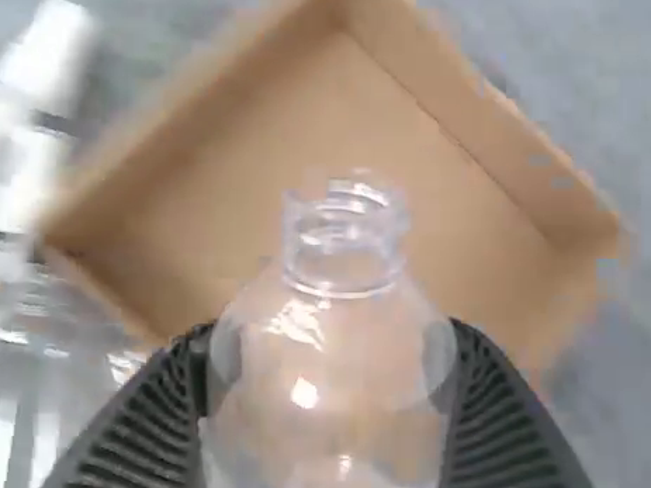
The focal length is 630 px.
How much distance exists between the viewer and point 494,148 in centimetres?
33.9

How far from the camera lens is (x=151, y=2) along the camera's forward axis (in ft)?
1.08

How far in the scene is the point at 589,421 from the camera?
12.83 inches

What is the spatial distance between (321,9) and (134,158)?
127 millimetres

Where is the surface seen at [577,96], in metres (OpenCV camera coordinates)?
(0.149, -0.088, 0.369)

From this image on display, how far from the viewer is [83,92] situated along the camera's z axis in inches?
12.42

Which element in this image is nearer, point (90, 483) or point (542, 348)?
point (90, 483)

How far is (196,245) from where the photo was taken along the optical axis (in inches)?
12.93

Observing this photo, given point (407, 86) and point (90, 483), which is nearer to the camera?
point (90, 483)

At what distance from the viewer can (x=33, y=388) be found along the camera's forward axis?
27.8 cm

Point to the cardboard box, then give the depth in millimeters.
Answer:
(461, 135), 350 millimeters

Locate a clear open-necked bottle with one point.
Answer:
[338,249]

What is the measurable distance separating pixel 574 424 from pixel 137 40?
298 mm

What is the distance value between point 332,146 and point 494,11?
0.13 m

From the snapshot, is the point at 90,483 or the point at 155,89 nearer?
the point at 90,483

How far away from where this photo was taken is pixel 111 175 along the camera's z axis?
28.5 centimetres

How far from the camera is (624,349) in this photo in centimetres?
33.6

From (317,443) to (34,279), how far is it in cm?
22.0

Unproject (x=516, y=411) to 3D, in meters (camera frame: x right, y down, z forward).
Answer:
(0.031, 0.027, 0.101)
